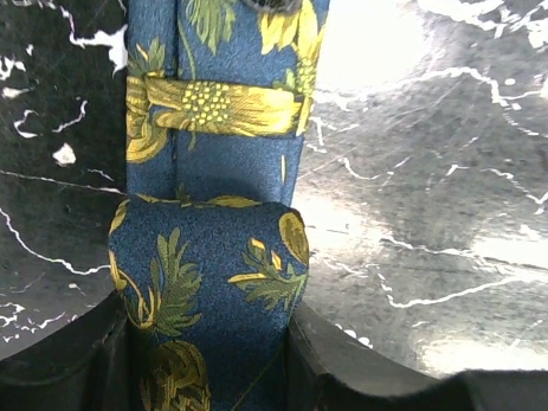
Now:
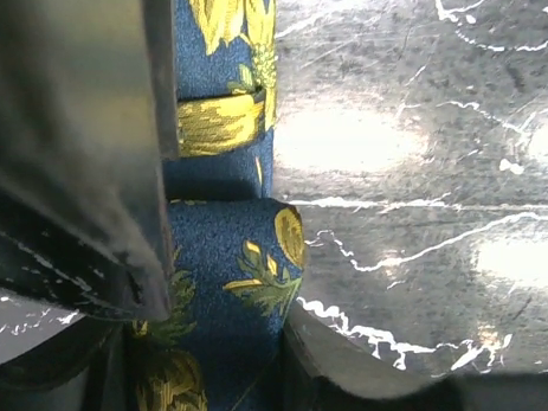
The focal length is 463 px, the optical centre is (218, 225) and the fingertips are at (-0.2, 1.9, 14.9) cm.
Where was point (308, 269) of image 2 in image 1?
[350, 298]
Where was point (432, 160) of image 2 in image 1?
[469, 216]
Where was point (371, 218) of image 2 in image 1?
[411, 259]
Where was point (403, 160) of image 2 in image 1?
[446, 212]
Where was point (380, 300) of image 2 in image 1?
[405, 336]
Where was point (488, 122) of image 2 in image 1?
[516, 191]
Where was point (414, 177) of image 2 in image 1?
[452, 228]
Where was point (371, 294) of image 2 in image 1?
[398, 330]
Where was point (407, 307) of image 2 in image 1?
[427, 347]
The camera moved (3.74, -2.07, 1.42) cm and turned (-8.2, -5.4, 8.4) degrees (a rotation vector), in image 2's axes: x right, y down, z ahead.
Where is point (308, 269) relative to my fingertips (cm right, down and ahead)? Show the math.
Same point in image 1: (350, 298)
Lens distortion: small
With the camera's turn undone = (350, 298) rotated by (8.2, 5.4, -8.4) degrees = (402, 209)
Shift in x = 402 - 308 = 94 px
Pixels from centre = 402 - 218 = 184 px
Depth = (focal length × move right - pixels from centre × move ahead) / shift = (463 × 3.74 - 184 × 1.42) / 94 = (1731.62 - 261.28) / 94 = 1470.34 / 94 = 15.6 cm
Right of the camera = (x - centre x) × depth / focal length = (308 - 218) × 15.6 / 463 = 3.0 cm
Down from the camera = (y - centre y) × depth / focal length = (269 - 225) × 15.6 / 463 = 1.5 cm
Offset = (right, down, depth) - fingertips = (3.0, 1.5, 15.6) - (-0.2, 1.9, 14.9) = (3.2, -0.4, 0.7) cm
Between the fingers? maybe
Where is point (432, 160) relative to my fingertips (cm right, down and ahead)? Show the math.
Same point in image 1: (469, 216)
Lens distortion: small
With the camera's turn undone = (469, 216) rotated by (8.2, 5.4, -8.4) degrees = (525, 104)
Shift in x = 525 - 432 = 93 px
Pixels from centre = 525 - 218 = 307 px
Depth = (focal length × move right - pixels from centre × move ahead) / shift = (463 × 3.74 - 307 × 1.42) / 93 = (1731.62 - 435.94) / 93 = 1295.68 / 93 = 13.9 cm
Right of the camera = (x - centre x) × depth / focal length = (432 - 218) × 13.9 / 463 = 6.4 cm
Down from the camera = (y - centre y) × depth / focal length = (160 - 225) × 13.9 / 463 = -2.0 cm
Offset = (right, down, depth) - fingertips = (6.4, -2.0, 13.9) - (-0.2, 1.9, 14.9) = (6.6, -3.9, -1.0) cm
Between the fingers? no
